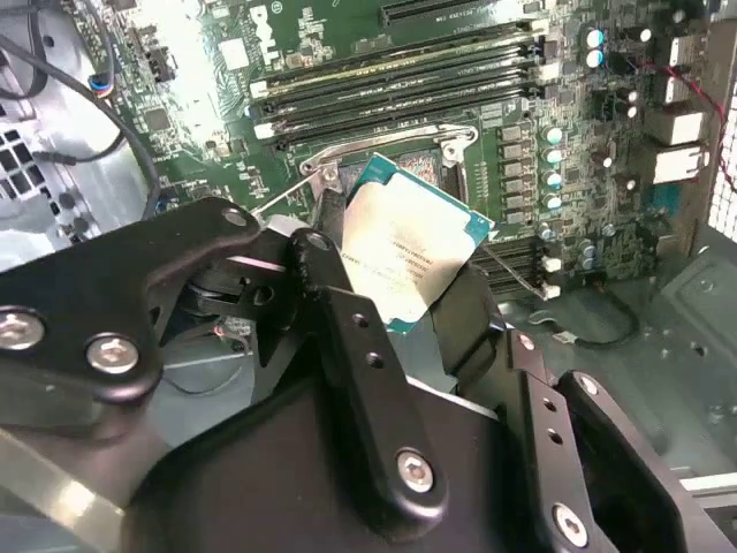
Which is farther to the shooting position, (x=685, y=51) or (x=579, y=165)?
(x=579, y=165)

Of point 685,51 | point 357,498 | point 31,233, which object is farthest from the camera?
point 685,51

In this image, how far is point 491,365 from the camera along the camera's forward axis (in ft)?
0.379

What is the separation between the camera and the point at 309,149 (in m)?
0.262

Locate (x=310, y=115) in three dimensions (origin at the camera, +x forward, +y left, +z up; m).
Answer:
(0.249, 0.031, 0.087)

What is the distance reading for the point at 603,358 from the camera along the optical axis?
0.259 metres

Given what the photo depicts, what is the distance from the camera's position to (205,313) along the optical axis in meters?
0.099

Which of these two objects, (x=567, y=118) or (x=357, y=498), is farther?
(x=567, y=118)

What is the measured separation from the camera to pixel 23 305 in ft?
0.199

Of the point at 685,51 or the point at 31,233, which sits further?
the point at 685,51

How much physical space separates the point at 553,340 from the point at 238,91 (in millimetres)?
235

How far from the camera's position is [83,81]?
25.3 centimetres

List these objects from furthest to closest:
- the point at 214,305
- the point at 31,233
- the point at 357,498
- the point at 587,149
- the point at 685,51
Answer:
the point at 587,149 → the point at 685,51 → the point at 31,233 → the point at 214,305 → the point at 357,498

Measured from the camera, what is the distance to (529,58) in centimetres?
23.0

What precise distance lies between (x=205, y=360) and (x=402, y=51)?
24.6 cm

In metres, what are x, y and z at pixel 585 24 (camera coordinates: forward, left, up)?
(0.230, -0.112, 0.127)

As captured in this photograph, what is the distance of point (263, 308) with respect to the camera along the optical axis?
107 mm

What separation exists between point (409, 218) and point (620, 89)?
0.594ft

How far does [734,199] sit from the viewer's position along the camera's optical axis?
0.735ft

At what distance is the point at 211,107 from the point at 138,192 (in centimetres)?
8.1

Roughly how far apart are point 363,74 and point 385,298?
5.65 inches

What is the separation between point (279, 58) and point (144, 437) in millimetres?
222

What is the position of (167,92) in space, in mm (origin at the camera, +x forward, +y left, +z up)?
(245, 108, 98)
